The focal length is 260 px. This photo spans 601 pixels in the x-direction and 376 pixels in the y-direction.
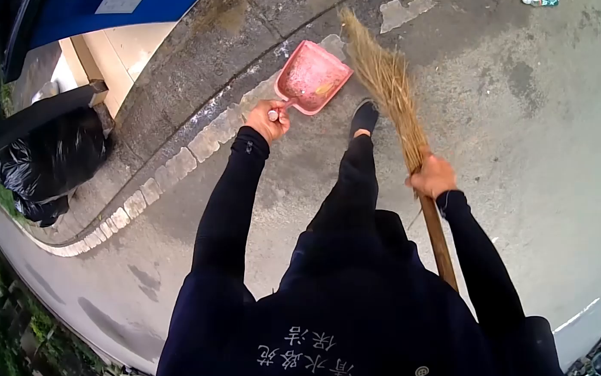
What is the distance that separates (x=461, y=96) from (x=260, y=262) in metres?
1.529

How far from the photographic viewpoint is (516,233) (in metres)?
1.347

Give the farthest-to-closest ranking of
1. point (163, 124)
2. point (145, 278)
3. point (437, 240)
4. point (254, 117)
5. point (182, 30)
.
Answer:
point (145, 278), point (163, 124), point (182, 30), point (254, 117), point (437, 240)

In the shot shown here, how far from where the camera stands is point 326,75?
1074mm

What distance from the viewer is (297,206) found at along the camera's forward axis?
55.54 inches

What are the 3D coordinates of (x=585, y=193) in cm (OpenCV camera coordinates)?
(219.9, 4.0, 114.3)

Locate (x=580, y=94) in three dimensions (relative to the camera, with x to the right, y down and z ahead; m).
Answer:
(1.627, -0.601, 0.817)

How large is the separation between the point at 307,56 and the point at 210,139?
67.1cm

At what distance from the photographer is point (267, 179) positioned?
4.537 ft

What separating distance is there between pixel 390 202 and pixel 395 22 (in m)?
0.880

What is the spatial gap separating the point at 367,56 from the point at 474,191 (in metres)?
0.908

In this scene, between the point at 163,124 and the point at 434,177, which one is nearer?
the point at 434,177

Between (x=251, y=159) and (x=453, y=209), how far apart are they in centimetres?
35.9

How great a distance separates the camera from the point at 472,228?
0.379 meters

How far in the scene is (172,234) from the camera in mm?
1778

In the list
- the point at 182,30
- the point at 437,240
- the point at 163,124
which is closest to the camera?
the point at 437,240

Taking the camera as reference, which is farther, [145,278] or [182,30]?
[145,278]

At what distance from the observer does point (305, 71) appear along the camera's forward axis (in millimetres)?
1093

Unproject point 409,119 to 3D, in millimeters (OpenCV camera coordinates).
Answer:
(282, -183, 634)

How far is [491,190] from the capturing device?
116.9 cm

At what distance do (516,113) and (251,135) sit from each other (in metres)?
1.300

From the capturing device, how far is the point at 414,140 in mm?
565
